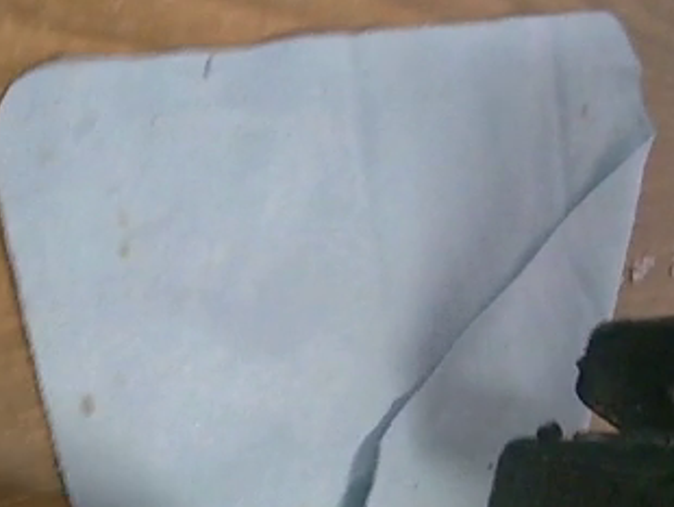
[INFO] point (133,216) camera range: 10.0 centimetres
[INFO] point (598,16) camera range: 17.8 centimetres
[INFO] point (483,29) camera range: 15.0 centimetres
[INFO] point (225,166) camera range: 11.0 centimetres
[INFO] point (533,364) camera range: 15.9 centimetres
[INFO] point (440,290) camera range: 14.1 centimetres
